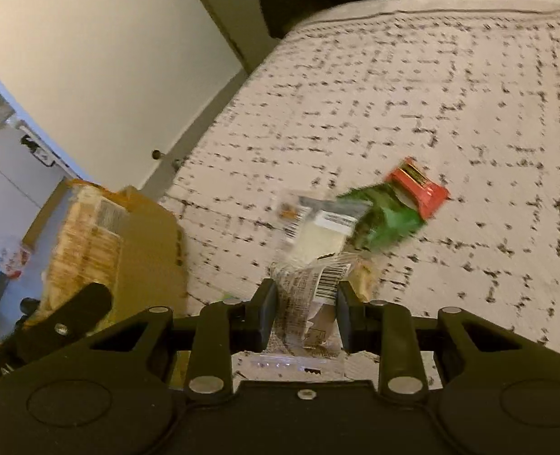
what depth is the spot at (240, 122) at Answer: 0.45 m.
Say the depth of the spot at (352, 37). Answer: 0.43 m.
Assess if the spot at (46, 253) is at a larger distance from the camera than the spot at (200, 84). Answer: Yes.
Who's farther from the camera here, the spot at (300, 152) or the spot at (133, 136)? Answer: The spot at (133, 136).
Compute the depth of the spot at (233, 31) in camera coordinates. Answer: 1.36 m.
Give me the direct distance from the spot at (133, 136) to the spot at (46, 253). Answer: 1.05 m.
